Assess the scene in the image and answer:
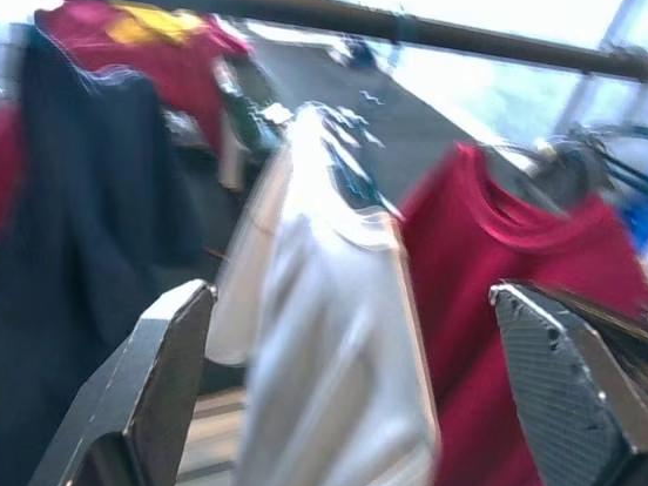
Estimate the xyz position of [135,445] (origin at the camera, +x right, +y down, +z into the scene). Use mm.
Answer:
(-26, 28, 67)

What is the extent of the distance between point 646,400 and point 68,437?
0.282 ft

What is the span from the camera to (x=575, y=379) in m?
0.08

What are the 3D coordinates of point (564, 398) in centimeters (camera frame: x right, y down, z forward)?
(4.1, 2.6, 8.1)

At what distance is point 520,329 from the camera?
0.10 metres

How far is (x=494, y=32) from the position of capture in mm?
274

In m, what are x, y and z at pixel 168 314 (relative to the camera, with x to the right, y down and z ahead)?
(-0.029, 0.013, 0.090)

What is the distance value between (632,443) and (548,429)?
0.88 inches

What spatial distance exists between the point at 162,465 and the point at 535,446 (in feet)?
0.23

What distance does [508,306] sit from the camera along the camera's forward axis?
10.5cm

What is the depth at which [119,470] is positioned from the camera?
0.07 meters

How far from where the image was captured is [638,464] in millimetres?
65

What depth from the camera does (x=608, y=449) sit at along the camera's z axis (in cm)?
6.9

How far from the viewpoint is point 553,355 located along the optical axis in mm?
85

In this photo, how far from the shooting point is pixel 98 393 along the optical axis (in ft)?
0.24
